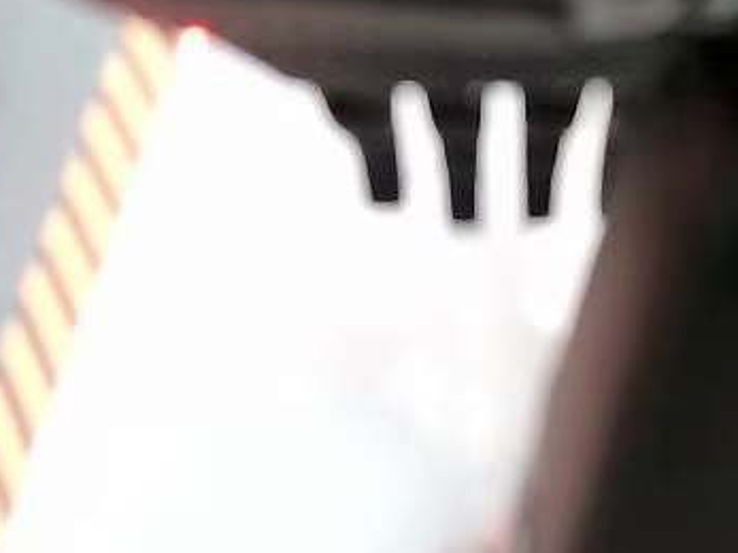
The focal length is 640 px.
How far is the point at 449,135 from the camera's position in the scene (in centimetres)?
14.8

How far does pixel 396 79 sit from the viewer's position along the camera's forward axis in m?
0.081

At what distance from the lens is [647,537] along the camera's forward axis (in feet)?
0.217

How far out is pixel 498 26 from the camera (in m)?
0.056

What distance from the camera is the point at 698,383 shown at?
5.4 centimetres

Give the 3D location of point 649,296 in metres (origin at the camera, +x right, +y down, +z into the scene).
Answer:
(0.025, 0.002, 0.054)

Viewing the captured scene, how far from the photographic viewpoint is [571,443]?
2.72 inches

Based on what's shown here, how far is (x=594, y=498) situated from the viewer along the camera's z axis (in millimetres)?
67

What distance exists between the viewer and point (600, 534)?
2.71 inches

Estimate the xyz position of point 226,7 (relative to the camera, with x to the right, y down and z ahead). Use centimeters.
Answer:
(-1.2, -2.4, 6.1)

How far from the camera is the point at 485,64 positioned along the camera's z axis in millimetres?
67
